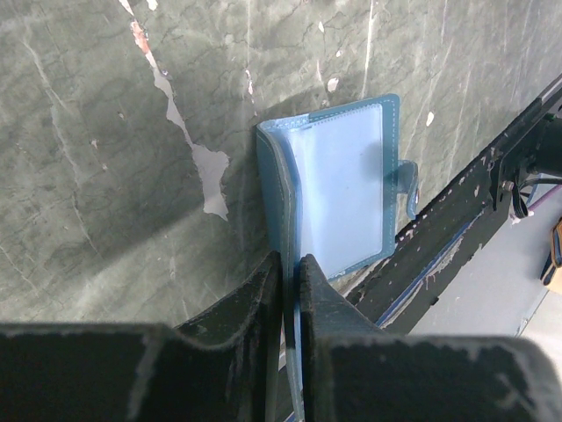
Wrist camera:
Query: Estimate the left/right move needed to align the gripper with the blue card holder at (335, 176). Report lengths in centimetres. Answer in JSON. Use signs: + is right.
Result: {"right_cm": 2.0}
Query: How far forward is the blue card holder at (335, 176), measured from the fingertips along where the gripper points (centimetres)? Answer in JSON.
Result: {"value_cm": 6.1}
